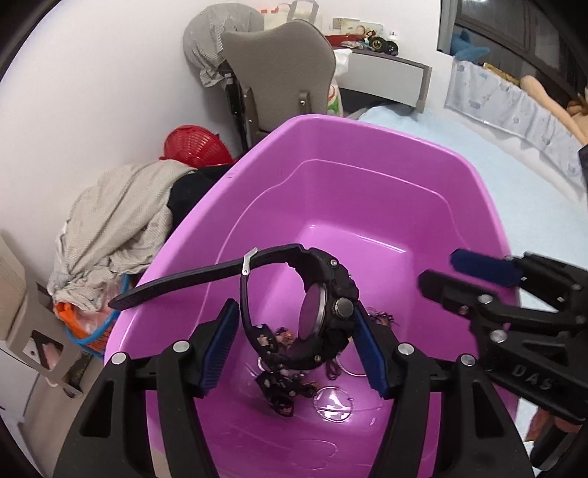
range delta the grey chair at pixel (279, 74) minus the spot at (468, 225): 40.5 cm
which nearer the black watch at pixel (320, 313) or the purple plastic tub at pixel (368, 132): the black watch
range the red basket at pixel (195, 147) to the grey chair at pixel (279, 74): 44.5 cm
